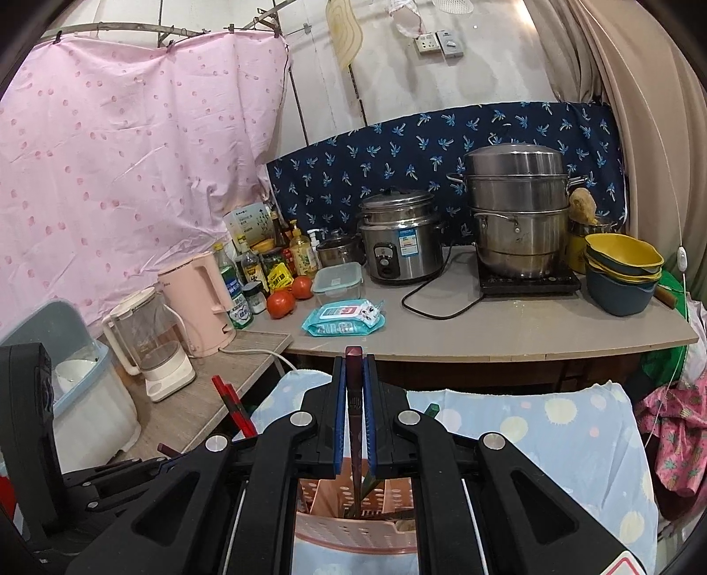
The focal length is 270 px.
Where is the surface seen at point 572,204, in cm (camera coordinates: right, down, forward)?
(61.3, -26.1, 55.8)

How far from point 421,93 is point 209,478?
1.188 m

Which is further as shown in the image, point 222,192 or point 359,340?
point 222,192

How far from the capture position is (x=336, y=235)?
1.044 m

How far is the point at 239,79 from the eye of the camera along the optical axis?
0.782 meters

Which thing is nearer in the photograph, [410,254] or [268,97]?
[410,254]

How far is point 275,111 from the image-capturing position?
991 mm

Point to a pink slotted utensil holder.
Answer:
(353, 508)

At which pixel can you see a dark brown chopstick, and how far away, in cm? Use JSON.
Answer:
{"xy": [354, 398], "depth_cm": 11.6}

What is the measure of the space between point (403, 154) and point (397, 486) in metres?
0.972

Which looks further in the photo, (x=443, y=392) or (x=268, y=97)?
(x=268, y=97)

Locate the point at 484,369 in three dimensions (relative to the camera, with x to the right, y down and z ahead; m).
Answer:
(0.269, 0.150, 0.513)

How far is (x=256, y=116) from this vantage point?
0.917 meters

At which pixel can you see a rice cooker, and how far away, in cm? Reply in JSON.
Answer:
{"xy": [397, 243], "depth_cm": 75.0}

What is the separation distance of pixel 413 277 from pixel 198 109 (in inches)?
39.13

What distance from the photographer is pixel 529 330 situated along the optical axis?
49.3 cm

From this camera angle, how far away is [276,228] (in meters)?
1.037

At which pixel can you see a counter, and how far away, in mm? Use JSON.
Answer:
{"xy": [486, 327], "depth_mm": 543}

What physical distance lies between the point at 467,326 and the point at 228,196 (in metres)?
0.972

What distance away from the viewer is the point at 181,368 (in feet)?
1.778

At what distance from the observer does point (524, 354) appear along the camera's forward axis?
0.439 meters

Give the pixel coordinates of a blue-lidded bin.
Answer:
[66, 376]
